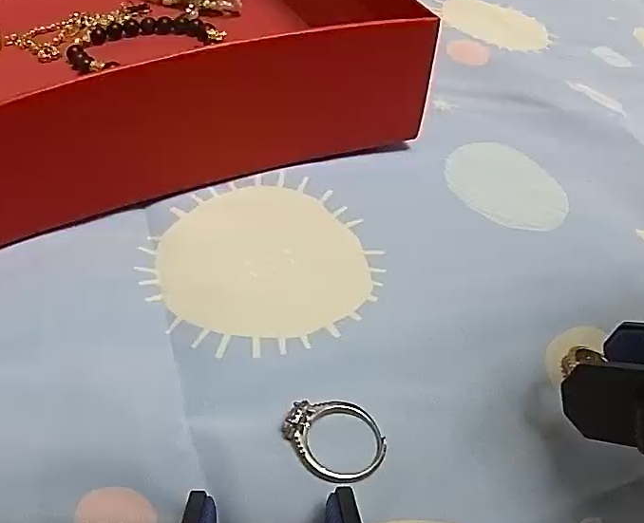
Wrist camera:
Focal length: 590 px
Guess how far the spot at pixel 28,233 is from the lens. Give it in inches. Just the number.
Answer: 6.5
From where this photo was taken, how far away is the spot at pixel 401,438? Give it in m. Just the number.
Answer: 0.136
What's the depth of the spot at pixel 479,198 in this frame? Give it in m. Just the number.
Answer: 0.199
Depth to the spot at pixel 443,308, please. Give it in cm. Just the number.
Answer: 16.4
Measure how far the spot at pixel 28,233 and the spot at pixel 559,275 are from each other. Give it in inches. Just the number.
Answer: 6.6
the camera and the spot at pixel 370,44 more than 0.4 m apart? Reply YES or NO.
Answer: NO
